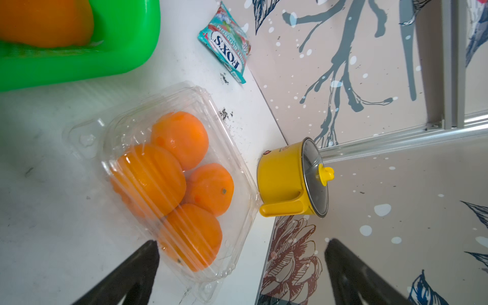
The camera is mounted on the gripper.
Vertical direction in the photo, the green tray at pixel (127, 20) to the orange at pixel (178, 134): down.
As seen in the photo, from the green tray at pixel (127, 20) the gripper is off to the right.
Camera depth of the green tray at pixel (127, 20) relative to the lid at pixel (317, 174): closer.
